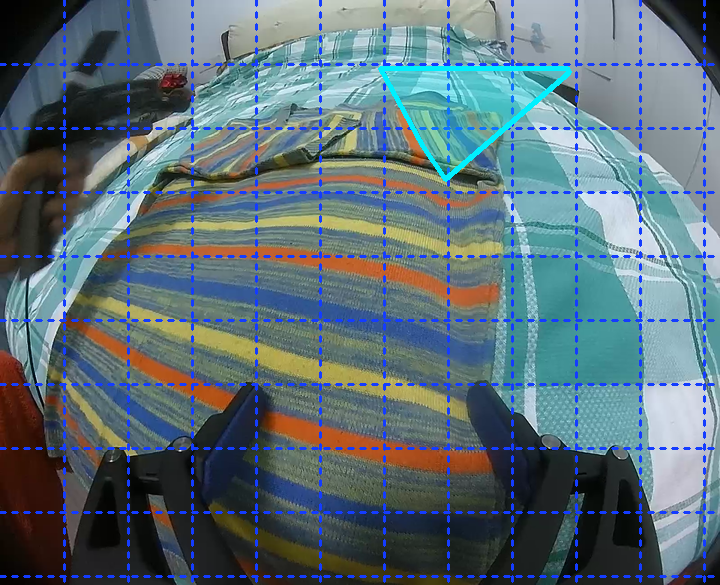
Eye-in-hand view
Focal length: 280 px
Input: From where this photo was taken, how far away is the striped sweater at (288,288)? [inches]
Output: ~5.4 inches
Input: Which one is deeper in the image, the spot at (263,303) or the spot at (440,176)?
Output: the spot at (440,176)
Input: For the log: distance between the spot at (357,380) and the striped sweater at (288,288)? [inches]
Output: ~2.3 inches
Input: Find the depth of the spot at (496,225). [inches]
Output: ~5.6 inches
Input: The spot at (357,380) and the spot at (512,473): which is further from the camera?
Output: the spot at (357,380)
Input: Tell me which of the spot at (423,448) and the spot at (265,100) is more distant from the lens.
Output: the spot at (265,100)
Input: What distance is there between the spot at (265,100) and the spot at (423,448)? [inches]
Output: ~27.8 inches
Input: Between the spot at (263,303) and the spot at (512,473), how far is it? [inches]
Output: ~5.1 inches
